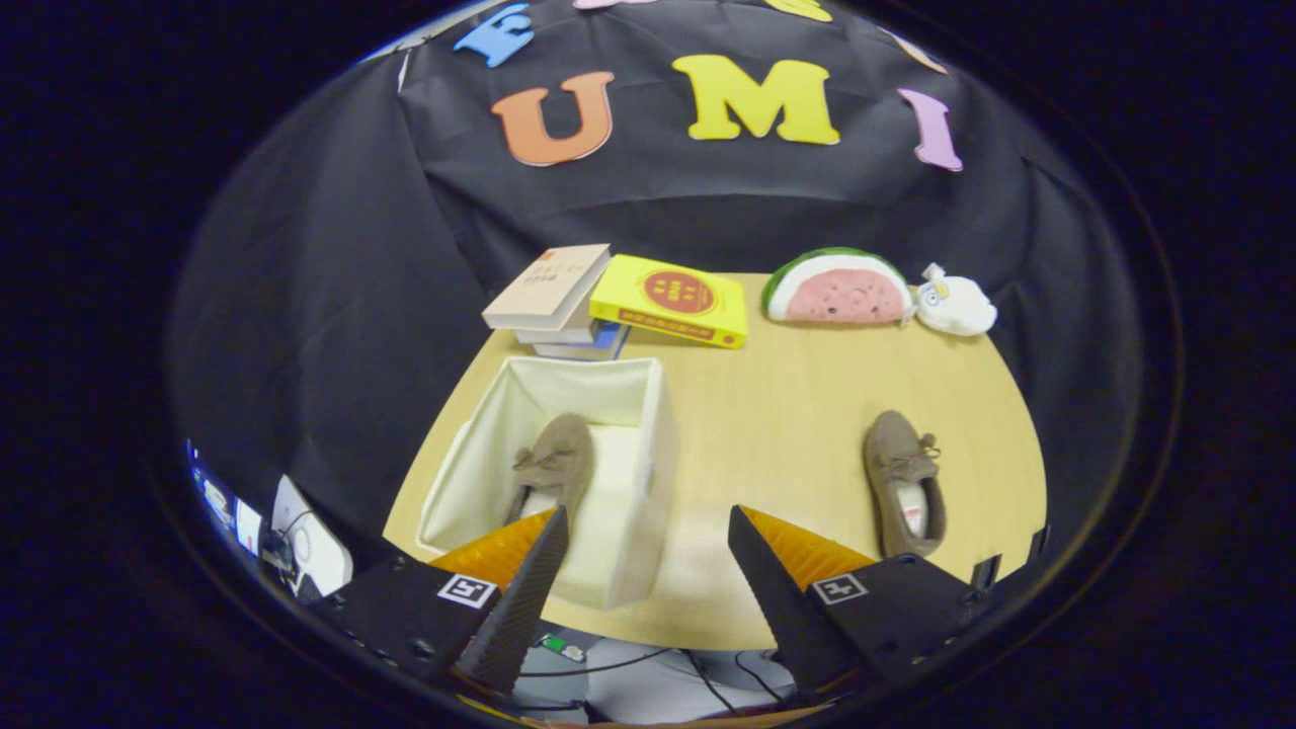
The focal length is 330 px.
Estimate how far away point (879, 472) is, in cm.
30.8
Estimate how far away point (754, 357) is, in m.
0.531
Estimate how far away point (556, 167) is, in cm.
66.9
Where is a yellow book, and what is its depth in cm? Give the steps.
Pixel: (663, 297)
Opposite edges: (598, 283), (745, 316)
Size in pixels = sqrt((745 - 598)^2 + (316 - 283)^2) = 151 px
Physical size ≈ 26.7 cm
Distance from the camera = focal length * physical size / size in pixels = 330 * 26.7 / 151 = 58.4 cm
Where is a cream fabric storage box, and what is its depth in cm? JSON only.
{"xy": [614, 393], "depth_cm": 37.6}
